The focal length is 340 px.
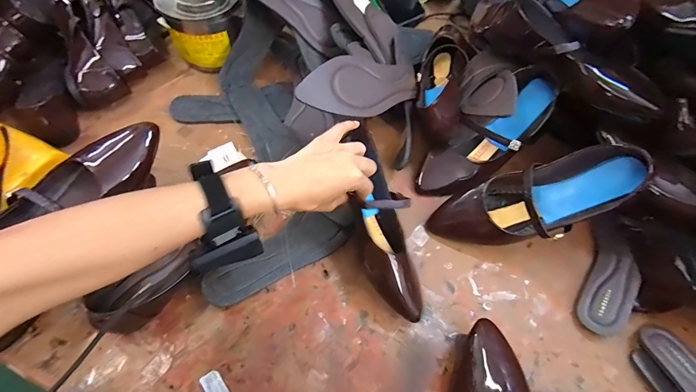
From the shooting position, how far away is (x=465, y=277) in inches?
18.35

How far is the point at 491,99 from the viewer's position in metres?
0.478

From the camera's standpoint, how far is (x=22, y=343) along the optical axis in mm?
395

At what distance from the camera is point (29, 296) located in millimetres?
226

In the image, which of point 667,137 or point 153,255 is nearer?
point 153,255

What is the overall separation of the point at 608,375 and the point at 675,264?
0.161 m

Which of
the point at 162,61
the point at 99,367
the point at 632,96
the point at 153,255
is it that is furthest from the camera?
the point at 162,61

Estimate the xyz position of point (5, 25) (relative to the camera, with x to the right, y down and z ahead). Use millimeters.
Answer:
(-492, -244, 486)

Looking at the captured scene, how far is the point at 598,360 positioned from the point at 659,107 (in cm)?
32.7

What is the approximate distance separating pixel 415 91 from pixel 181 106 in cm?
38.4

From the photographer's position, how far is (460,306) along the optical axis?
445mm

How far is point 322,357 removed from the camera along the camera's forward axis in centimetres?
40.6

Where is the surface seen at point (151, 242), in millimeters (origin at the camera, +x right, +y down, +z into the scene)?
(-158, 38, 272)

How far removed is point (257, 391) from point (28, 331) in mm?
283

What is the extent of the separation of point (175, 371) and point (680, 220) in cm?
63.9

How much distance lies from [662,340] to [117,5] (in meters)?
0.946

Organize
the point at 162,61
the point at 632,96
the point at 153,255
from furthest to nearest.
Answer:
the point at 162,61 > the point at 632,96 > the point at 153,255

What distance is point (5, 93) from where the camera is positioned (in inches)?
19.96

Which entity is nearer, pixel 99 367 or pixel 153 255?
pixel 153 255

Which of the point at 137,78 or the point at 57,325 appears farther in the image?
the point at 137,78

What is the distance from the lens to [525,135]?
513 mm

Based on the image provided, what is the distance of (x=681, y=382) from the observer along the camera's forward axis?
39.5 centimetres

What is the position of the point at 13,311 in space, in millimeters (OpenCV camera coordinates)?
(-220, 76, 223)
